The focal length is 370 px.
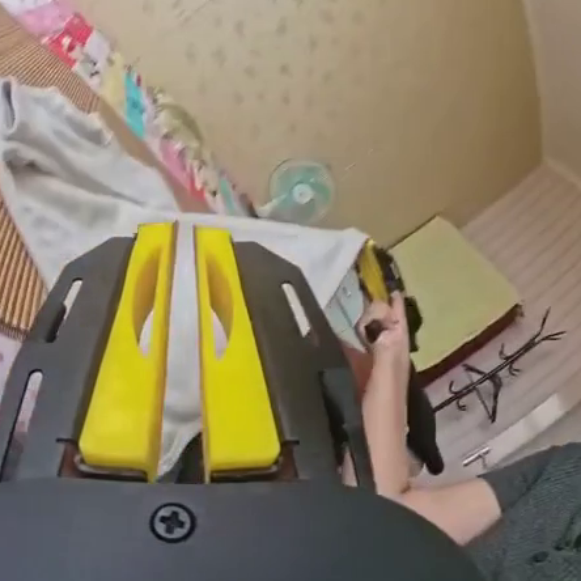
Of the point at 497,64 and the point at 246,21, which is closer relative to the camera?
the point at 246,21

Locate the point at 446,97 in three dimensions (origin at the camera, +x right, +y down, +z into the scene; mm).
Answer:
(1174, -1279, 2321)

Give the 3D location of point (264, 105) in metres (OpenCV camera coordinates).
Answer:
(-0.108, -1.043, 1.938)

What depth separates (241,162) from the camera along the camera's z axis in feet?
7.04

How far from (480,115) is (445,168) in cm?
50.1

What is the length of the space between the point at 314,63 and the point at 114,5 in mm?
1136

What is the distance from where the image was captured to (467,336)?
259.9 centimetres

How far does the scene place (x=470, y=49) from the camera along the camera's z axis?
2102 millimetres

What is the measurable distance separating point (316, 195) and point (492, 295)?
5.279 feet

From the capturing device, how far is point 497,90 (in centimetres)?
242.5

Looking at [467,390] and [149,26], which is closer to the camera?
[149,26]

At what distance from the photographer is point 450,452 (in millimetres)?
2523

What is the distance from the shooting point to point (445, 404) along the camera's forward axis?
254.2 cm

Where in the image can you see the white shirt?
[60,183]

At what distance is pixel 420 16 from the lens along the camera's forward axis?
1850 mm

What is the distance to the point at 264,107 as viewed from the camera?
1.95 metres

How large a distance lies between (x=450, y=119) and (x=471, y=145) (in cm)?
38.2
